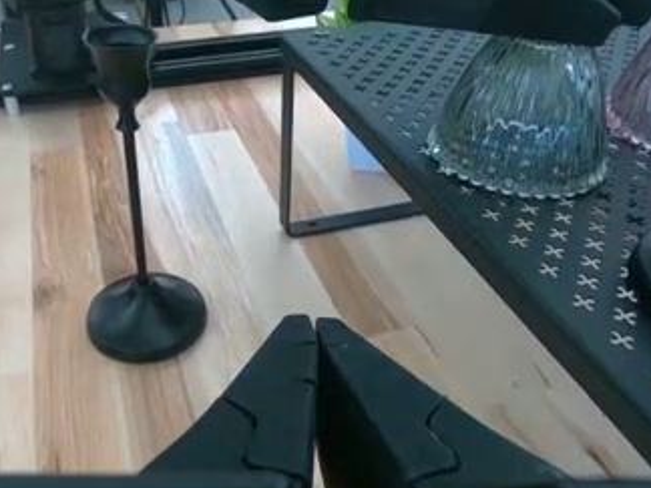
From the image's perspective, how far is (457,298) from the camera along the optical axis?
40.9 cm

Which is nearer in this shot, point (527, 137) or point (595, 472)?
point (527, 137)

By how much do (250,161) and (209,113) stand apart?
0.094m

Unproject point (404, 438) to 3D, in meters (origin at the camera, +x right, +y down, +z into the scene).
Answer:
(0.008, 0.019, 0.067)

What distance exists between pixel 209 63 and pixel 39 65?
16.5 cm

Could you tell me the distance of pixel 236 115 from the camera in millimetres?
590

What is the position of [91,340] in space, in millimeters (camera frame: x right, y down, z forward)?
(-131, 54, 355)

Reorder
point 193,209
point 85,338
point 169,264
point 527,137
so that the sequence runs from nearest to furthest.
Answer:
point 527,137 → point 85,338 → point 169,264 → point 193,209

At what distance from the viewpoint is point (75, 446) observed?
0.984 ft

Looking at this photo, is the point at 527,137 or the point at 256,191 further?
the point at 256,191

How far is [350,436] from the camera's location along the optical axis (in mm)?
78

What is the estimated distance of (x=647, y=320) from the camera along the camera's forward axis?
0.649 feet

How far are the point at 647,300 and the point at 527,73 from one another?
0.090 metres

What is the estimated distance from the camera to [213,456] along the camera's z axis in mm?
61

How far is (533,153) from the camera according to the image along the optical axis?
0.801 feet

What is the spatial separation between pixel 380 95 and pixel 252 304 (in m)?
0.150

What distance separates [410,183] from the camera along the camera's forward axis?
0.854 ft

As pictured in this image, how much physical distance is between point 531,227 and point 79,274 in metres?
0.283

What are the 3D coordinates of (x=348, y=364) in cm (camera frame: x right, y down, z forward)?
(0.3, 1.5, 8.5)

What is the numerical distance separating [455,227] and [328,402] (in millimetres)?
158

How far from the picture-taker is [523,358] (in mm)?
372

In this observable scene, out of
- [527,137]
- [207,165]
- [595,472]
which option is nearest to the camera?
[527,137]
